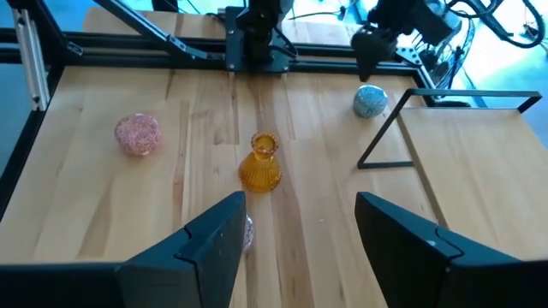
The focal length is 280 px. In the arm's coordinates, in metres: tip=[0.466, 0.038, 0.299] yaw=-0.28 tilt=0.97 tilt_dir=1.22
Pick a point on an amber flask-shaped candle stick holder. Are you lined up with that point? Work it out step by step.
Amber flask-shaped candle stick holder: pixel (259, 172)
Going straight down, the gripper lands at: (264, 302)
Error right in the image ≈ -0.013 m
Error up in the image ≈ 0.170 m
Image right, in the arm's axes = (cos(yaw), sin(yaw)) = (cos(-0.28), sin(-0.28)) = (0.961, -0.276)
Image up, in the arm's axes = (-sin(yaw), cos(yaw)) = (0.276, 0.961)
Move = error right * image right + error up * image up = -0.013 * (0.961, -0.276) + 0.170 * (0.276, 0.961) = (0.034, 0.167) m
Target = tip + move = (0.466, 0.038) + (0.034, 0.167) = (0.500, 0.205) m
Distance to move = sqrt(0.034^2 + 0.167^2) = 0.170 m
Lined up (within 0.02 m)? 0.170 >= 0.02, so no
